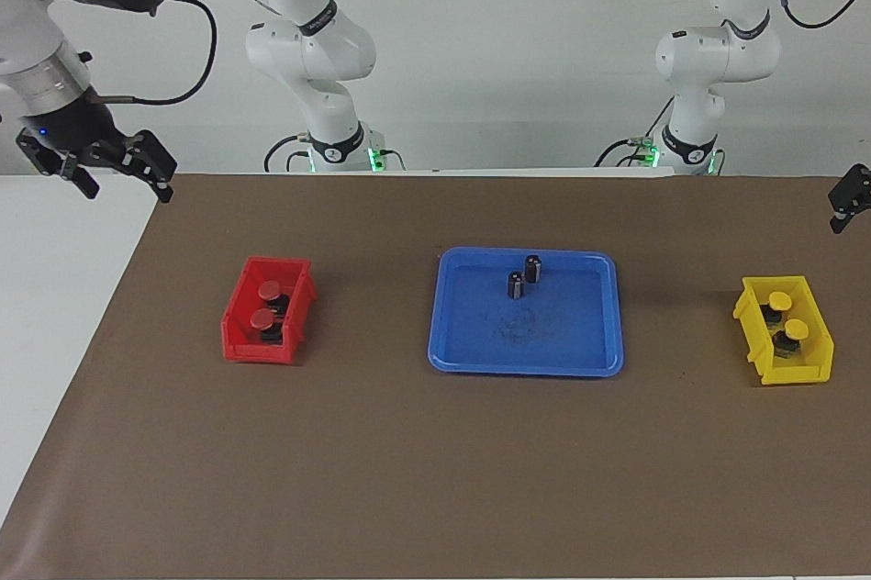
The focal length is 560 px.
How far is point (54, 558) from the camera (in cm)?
78.3
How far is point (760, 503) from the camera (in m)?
0.85
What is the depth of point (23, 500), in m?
0.83
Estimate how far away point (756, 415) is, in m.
0.93
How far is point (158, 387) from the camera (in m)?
0.94
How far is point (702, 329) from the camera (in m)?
1.02
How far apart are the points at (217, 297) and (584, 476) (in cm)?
73.2
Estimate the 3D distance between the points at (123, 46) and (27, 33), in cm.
139.3
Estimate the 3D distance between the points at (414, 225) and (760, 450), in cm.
75.7
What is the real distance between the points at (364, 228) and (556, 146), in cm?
102.8
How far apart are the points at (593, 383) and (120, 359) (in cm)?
81.1
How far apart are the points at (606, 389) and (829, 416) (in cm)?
36.7
